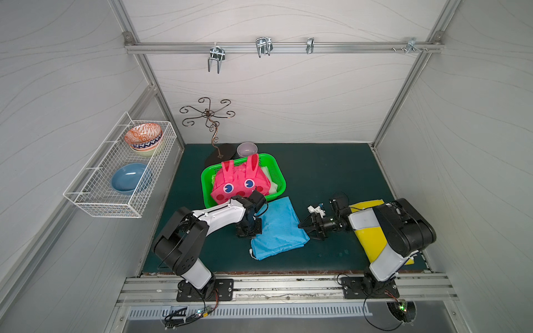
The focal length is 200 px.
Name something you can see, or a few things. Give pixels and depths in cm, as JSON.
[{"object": "orange patterned bowl", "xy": [142, 137], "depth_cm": 74.7}, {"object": "brown metal jewelry stand", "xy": [209, 115], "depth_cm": 92.3}, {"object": "aluminium base rail", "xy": [137, 290], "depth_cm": 76.4}, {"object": "blue bowl", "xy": [125, 178], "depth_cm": 67.3}]
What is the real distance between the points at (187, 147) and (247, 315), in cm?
93.3
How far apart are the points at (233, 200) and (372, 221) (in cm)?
43.0
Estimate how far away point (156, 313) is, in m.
0.710
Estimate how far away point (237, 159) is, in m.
1.028
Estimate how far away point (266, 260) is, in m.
0.824
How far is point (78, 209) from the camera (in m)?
0.562
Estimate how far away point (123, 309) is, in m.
0.718
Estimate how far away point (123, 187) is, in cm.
64.9
